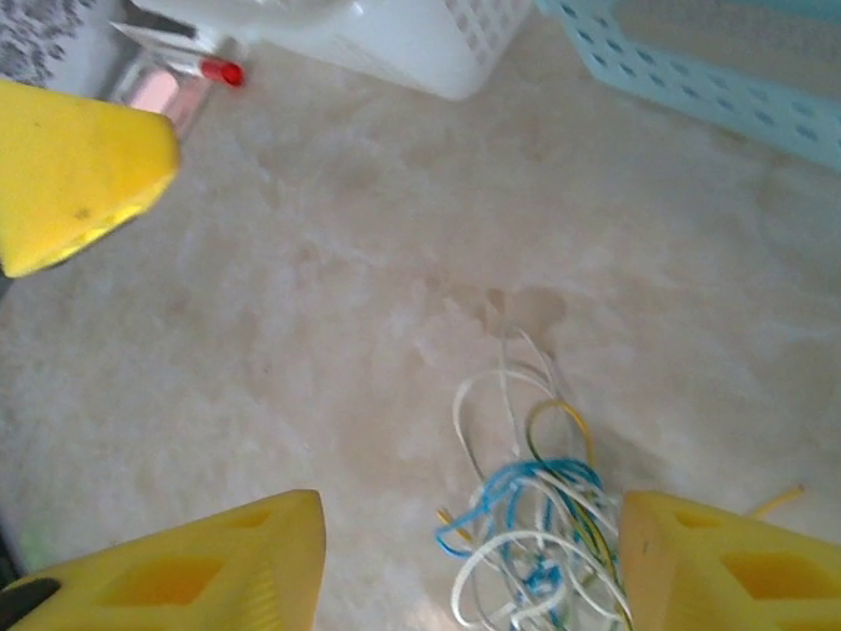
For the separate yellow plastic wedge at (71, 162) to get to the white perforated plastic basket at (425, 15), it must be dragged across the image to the right.
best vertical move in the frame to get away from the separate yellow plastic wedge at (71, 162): down
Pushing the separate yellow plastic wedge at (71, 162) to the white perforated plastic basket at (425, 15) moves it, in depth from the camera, farther
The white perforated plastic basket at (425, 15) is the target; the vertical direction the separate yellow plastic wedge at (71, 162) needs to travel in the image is up.
